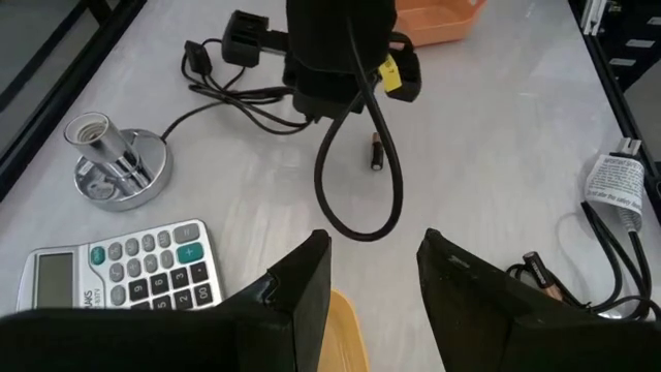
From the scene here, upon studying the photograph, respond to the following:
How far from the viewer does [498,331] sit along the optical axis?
60 mm

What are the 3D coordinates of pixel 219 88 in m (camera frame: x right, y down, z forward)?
(-0.152, -0.135, 0.443)

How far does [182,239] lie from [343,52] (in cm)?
23.5

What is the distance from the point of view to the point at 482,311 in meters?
0.064

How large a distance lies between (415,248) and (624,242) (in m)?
0.220

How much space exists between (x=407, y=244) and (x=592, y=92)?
0.366m

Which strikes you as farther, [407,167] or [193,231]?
[407,167]

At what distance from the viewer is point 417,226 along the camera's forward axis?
35.2 cm

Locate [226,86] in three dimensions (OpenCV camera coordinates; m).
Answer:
(-0.144, -0.139, 0.449)

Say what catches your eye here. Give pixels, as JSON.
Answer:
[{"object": "loose black cable", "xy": [355, 202]}]

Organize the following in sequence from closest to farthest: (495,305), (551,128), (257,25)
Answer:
(495,305), (257,25), (551,128)

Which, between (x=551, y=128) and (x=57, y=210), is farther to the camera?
(x=551, y=128)

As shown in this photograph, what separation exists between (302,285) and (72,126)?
35.0 centimetres

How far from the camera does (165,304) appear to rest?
11.32 inches

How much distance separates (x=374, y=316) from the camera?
0.305 metres

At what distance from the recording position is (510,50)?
1.660 ft

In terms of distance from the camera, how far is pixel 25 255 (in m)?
0.326

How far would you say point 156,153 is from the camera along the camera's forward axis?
0.374 metres
